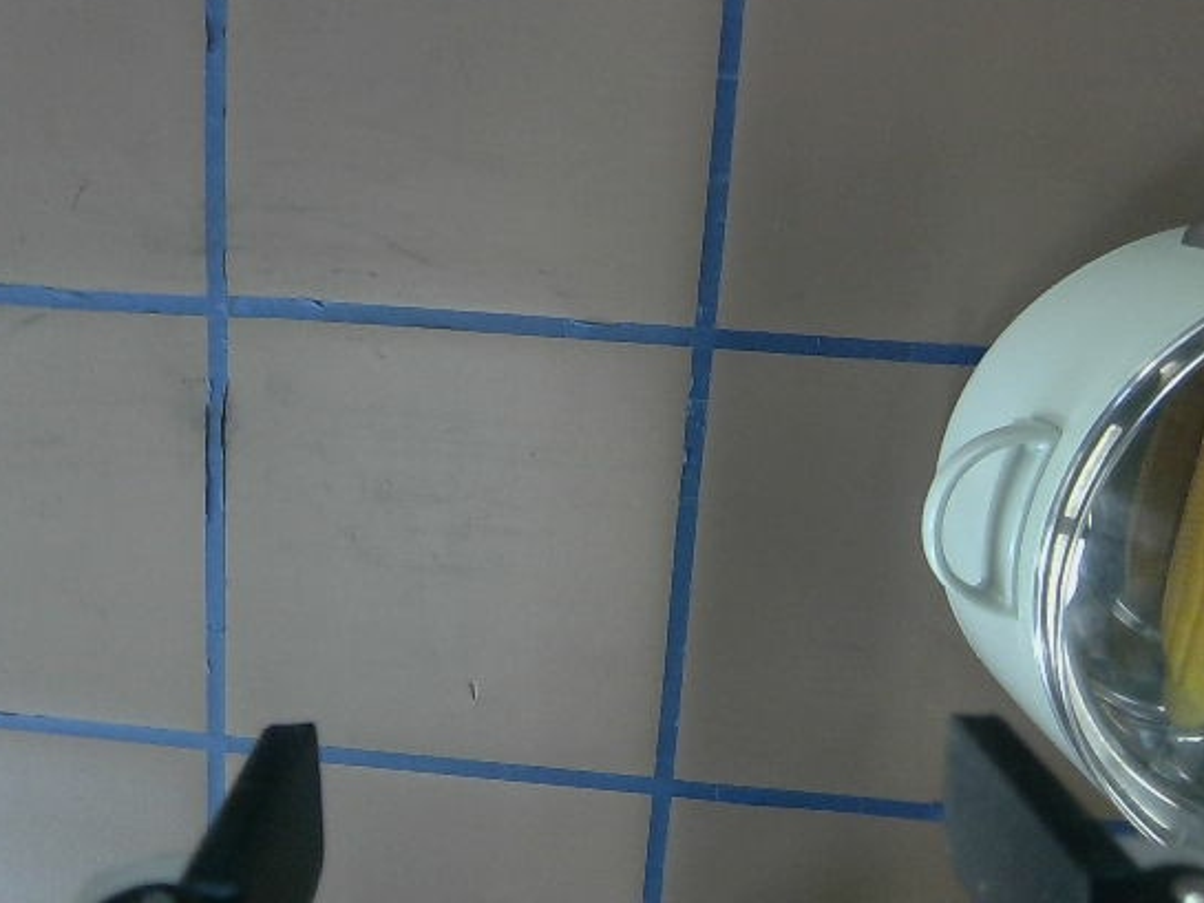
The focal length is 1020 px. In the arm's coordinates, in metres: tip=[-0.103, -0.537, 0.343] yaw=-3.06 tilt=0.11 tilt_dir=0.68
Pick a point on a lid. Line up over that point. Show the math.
Lid: pixel (1141, 583)
Going straight down, the gripper lands at: (632, 378)
Offset right in the picture ≈ 0.217 m
Offset up in the picture ≈ -0.079 m
Picture right, in the arm's axes = (cos(yaw), sin(yaw)) = (cos(-3.06), sin(-3.06)) = (-0.997, -0.082)
Picture up, in the arm's axes = (-sin(yaw), cos(yaw)) = (0.082, -0.997)
Move = offset right × picture right + offset up × picture up = 0.217 × (-0.997, -0.082) + (-0.079) × (0.082, -0.997) = (-0.223, 0.061) m
New position = tip + move = (-0.103, -0.537) + (-0.223, 0.061) = (-0.326, -0.476) m
Distance to move = √((-0.223)² + 0.061²) = 0.231 m
Lined up to begin with (within 0.02 m)? 0.231 ≥ 0.02, so no
